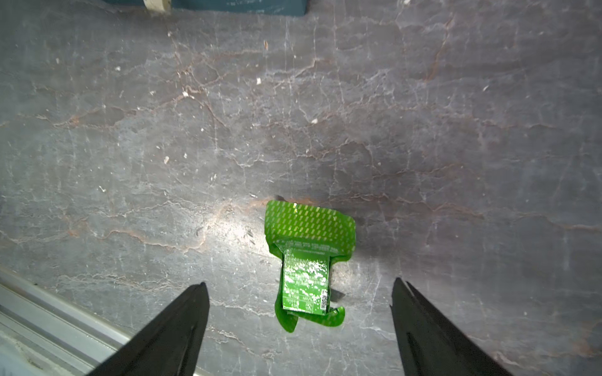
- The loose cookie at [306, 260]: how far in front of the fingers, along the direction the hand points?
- 1.7 inches along the approach axis.
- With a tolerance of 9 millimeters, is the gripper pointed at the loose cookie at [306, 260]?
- No.
